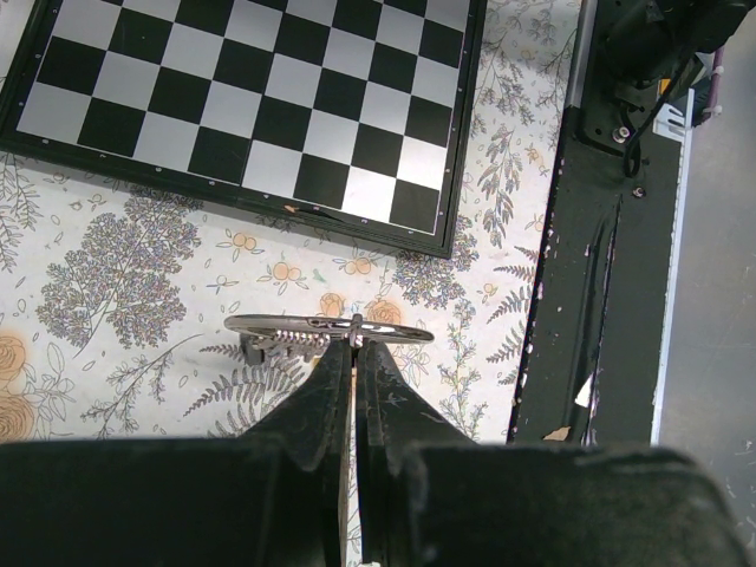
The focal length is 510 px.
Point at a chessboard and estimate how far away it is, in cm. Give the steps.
Location: (273, 106)
Edges: (14, 60), (466, 128)
Size in pixels = √((466 - 14)² + (128 - 60)²) = 457 px
True size ≈ 31.7 cm
Distance = focal length · true size / size in pixels = 510 · 31.7 / 457 = 35.4 cm
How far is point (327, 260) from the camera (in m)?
0.374
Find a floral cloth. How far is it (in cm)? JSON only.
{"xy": [58, 278], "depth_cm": 32.9}
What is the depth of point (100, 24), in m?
0.345
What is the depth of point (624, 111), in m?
0.449
